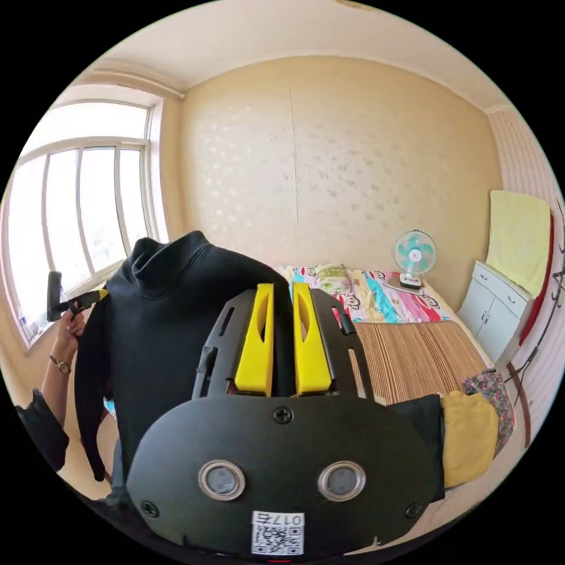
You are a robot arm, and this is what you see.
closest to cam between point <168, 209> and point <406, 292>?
point <406, 292>
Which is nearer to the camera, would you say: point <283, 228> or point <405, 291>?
point <405, 291>
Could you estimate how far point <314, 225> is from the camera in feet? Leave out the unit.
4.7
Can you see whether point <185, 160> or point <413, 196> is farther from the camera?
point <185, 160>
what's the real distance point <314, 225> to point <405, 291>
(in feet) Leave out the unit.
3.2
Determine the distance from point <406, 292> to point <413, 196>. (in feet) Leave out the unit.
2.9
